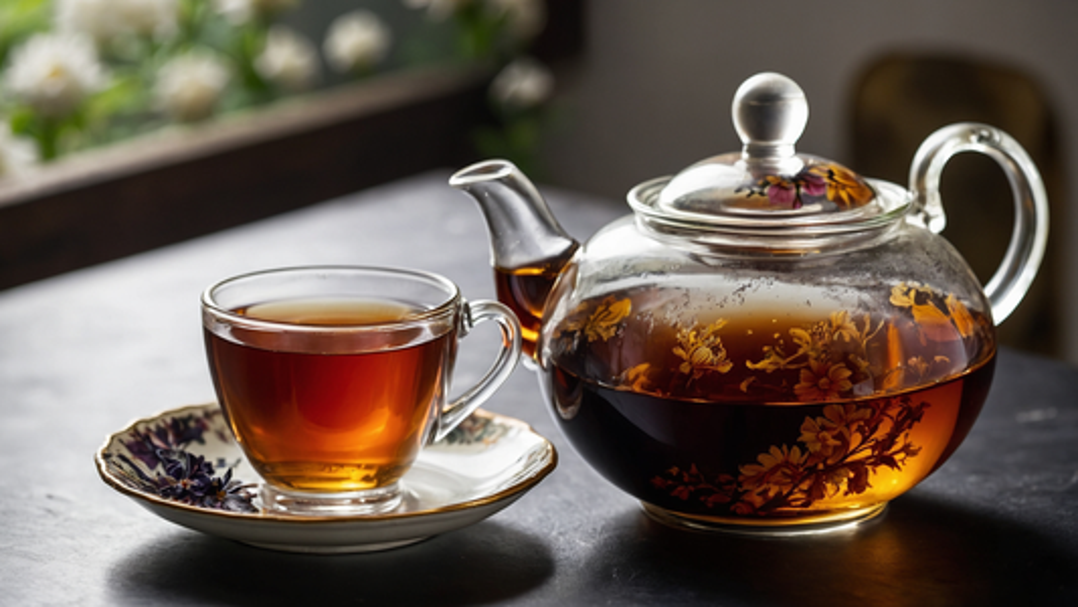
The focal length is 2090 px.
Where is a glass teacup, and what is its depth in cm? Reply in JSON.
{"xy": [344, 377], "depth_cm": 68.4}
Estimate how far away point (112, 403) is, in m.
0.86
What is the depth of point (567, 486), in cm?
76.1
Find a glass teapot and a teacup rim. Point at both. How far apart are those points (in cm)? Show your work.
Glass teapot: at (763, 324), depth ≈ 67.2 cm
Teacup rim: at (336, 328), depth ≈ 67.6 cm
Difference in the image plane ≈ 13.7 cm
Depth difference = 67.6 - 67.2 = 0.4 cm
Distance = √(difference in the image plane² + depth difference²) = √(13.7² + 0.4²) = 13.7 cm
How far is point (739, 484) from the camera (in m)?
0.68
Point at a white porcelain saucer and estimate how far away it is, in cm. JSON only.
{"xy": [427, 488], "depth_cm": 72.9}
